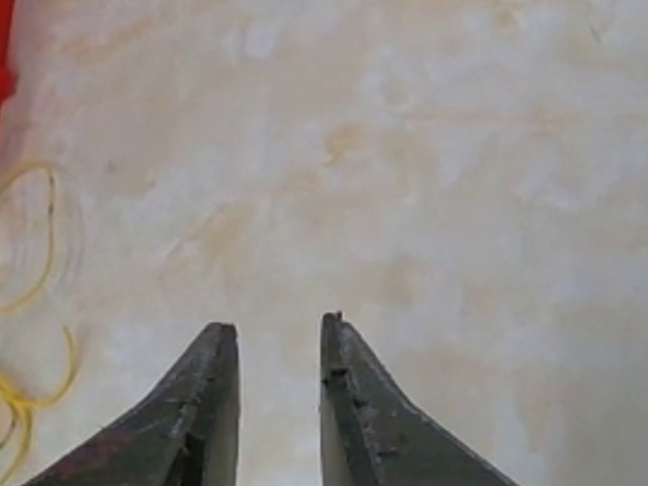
**Question:** What is the Euclidean distance between the surface at <239, 22> and the surface at <104, 179>? Reply in plain English.
**Answer:** The actual distance between the surface at <239, 22> and the surface at <104, 179> is close to 2.9 in.

**Question:** Tell me the distance from the camera to the surface at <449, 224>. Reply in plain English.
**Answer:** The z-distance from the camera to the surface at <449, 224> is 10.2 in.

**Question:** Could you check which is nearer to the camera, the surface at <456, 205> or the surface at <104, 179>? Reply in plain English.
**Answer:** Depth-wise, of the surface at <456, 205> and the surface at <104, 179>, the nearer is the surface at <456, 205>.

